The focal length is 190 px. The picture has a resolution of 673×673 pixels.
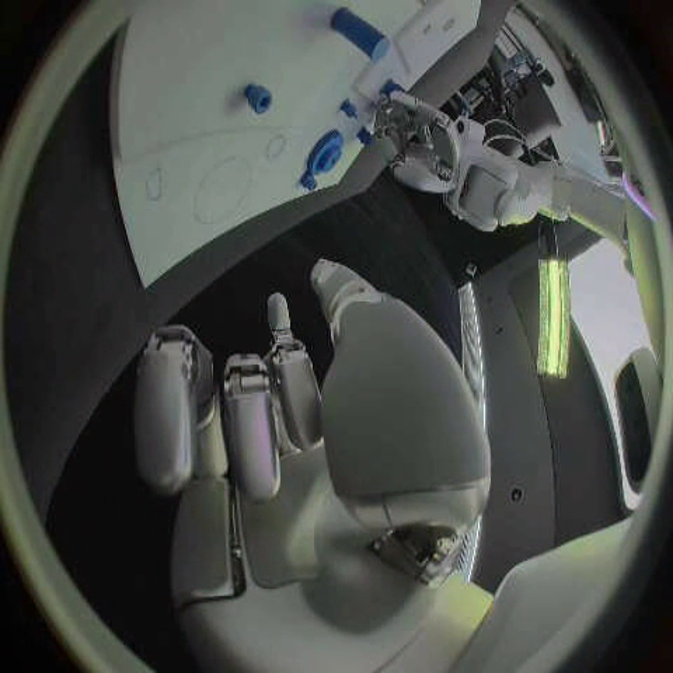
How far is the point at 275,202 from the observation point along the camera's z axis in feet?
0.782

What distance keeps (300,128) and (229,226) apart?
119 millimetres

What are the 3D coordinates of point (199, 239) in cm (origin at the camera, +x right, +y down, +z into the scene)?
(-13.7, -8.1, 15.9)

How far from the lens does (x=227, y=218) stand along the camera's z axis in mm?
175

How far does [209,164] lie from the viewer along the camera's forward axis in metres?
0.104

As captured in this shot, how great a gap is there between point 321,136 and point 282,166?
0.207 ft

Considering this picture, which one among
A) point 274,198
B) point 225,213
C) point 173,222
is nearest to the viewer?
point 173,222

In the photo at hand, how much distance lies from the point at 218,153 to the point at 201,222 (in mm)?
61

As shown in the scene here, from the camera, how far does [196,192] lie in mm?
113

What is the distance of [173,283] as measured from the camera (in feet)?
0.564

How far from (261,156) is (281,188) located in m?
0.081

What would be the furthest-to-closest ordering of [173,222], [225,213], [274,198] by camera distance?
1. [274,198]
2. [225,213]
3. [173,222]

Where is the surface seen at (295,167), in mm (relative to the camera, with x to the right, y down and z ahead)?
(-47, -175, 206)

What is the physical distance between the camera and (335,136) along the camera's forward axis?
195 mm

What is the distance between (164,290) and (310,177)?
8.93 inches

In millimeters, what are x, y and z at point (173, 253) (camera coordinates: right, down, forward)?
(-151, -63, 135)

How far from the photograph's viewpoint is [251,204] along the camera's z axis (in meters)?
0.194

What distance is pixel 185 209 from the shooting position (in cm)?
11.5

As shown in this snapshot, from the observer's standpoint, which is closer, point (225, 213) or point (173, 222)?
point (173, 222)

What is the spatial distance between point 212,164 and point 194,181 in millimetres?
18

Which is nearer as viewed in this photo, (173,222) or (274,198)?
(173,222)

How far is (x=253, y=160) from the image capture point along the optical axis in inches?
5.50
